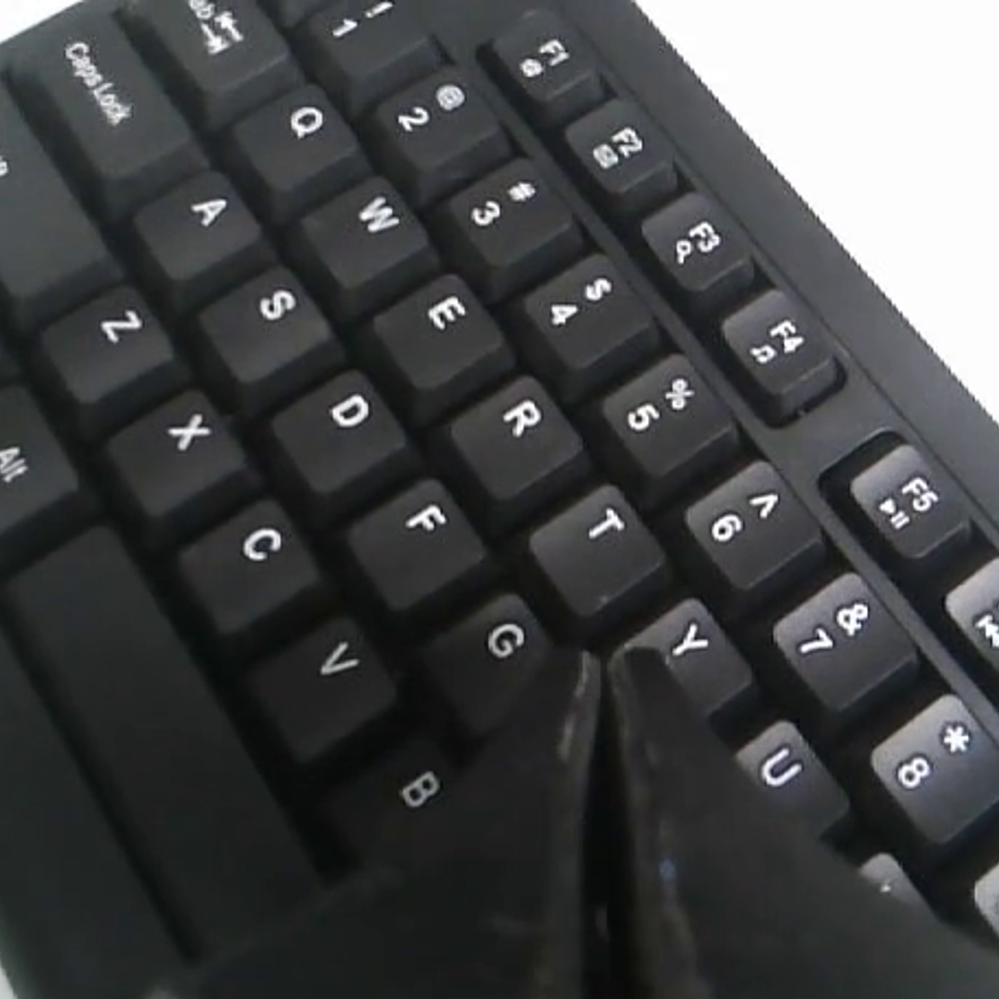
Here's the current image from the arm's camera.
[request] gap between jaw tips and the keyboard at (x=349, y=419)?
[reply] Something like 5.9 cm.
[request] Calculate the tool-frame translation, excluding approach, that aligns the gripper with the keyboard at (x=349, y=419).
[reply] Shift 3.3 cm left and 3.1 cm up.
